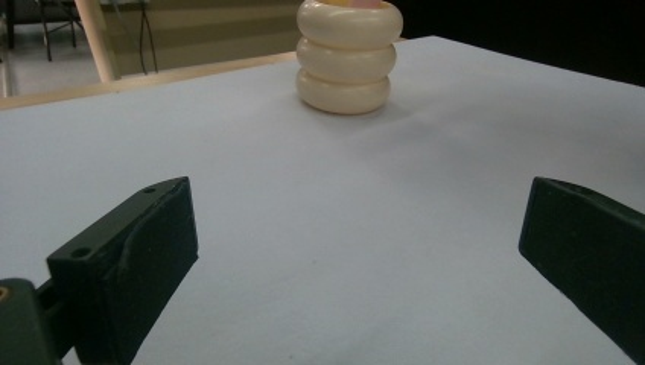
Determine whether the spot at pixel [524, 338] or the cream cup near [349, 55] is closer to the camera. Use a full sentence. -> From the camera's viewpoint, the closer of the spot at pixel [524, 338] and the cream cup near [349, 55] is the spot at pixel [524, 338].
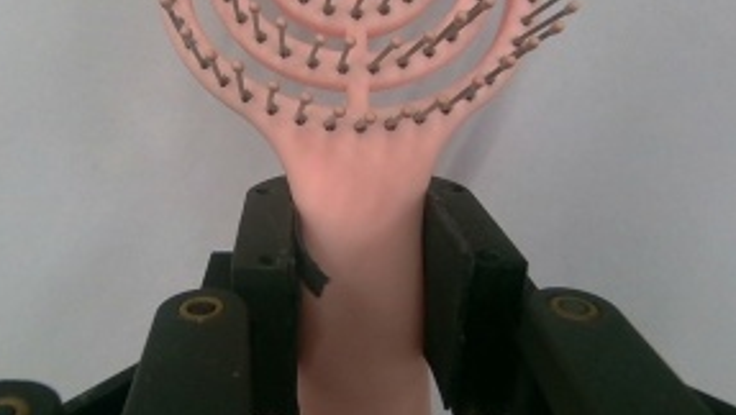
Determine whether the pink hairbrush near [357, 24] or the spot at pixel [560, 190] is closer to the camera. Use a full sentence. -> From the camera's viewpoint, the closer of the pink hairbrush near [357, 24] and the spot at pixel [560, 190] is the pink hairbrush near [357, 24].
